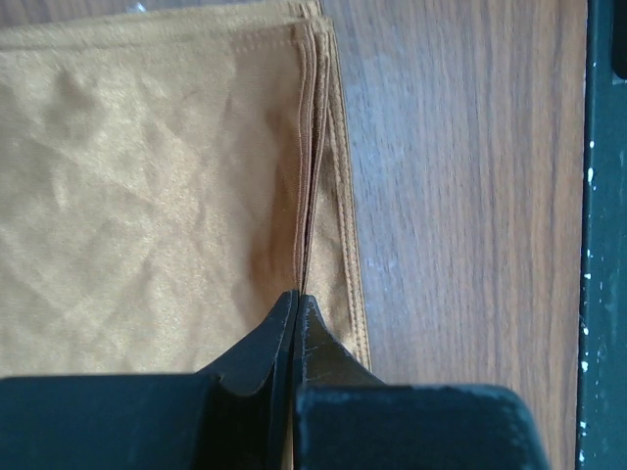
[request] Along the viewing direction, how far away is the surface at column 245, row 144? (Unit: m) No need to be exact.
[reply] 0.17 m
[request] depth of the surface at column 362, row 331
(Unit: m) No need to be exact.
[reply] 0.20 m
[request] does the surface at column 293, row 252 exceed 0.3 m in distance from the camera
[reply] No
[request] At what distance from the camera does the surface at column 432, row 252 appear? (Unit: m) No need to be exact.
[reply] 0.20 m
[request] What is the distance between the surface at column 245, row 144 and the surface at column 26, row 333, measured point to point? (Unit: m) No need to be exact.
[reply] 0.14 m
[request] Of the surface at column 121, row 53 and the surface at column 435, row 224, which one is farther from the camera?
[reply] The surface at column 435, row 224
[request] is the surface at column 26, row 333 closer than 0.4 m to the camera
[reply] Yes
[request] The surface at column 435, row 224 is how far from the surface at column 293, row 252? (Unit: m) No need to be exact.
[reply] 0.07 m
